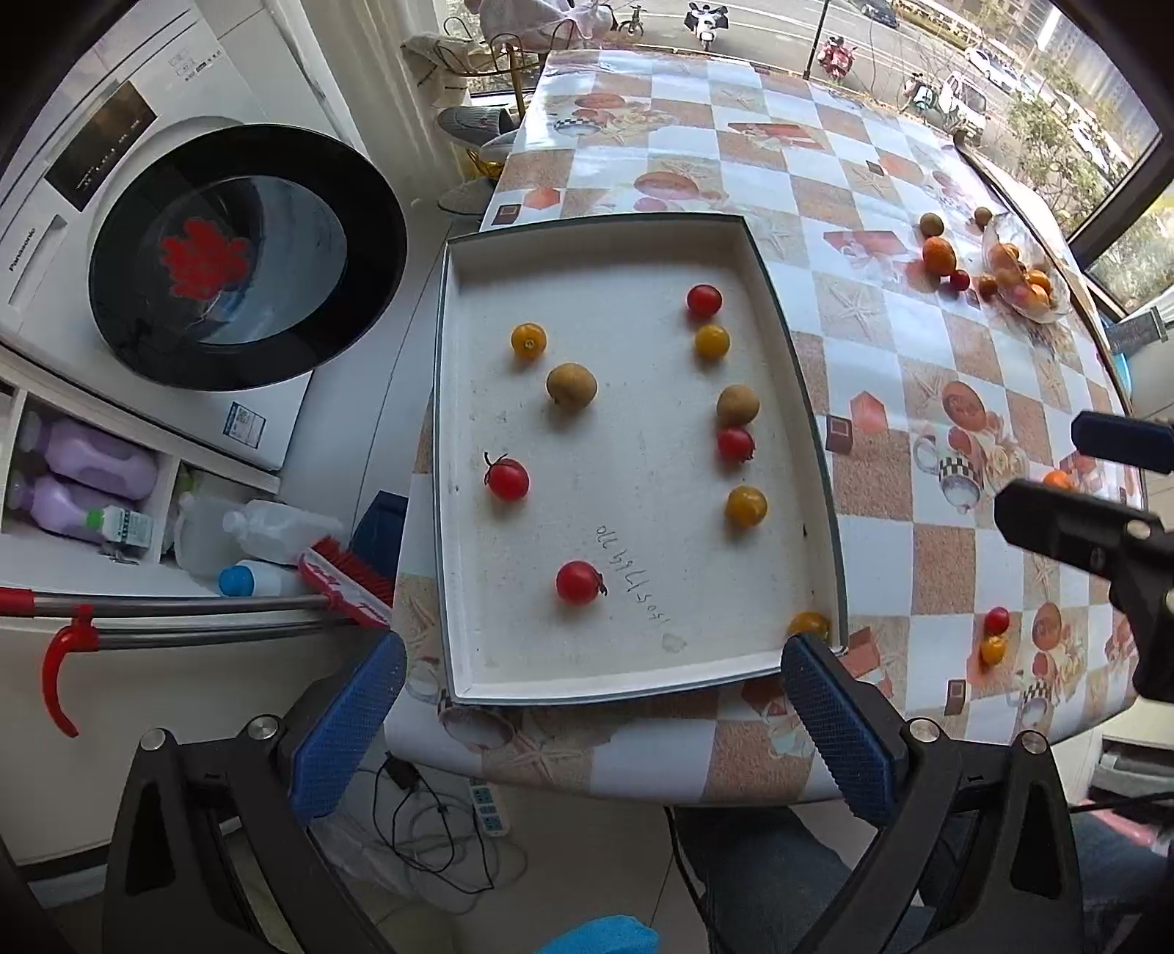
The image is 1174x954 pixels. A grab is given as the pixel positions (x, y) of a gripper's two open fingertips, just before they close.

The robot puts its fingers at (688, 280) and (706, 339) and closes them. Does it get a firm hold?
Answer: No

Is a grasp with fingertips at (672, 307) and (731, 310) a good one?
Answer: Yes

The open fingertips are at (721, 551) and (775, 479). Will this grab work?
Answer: Yes

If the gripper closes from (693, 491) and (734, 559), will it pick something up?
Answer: No

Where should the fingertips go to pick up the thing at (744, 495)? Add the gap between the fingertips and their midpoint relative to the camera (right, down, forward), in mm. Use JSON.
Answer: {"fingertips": [[722, 476], [762, 542]], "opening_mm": 45, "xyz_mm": [86, 4, 248]}

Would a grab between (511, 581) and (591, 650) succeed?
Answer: No

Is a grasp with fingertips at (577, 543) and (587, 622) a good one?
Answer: Yes

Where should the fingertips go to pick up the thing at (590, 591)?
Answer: [[579, 545], [585, 622]]

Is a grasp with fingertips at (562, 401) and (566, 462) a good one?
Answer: No

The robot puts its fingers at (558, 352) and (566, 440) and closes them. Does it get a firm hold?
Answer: Yes

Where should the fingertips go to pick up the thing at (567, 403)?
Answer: [[548, 360], [607, 423]]

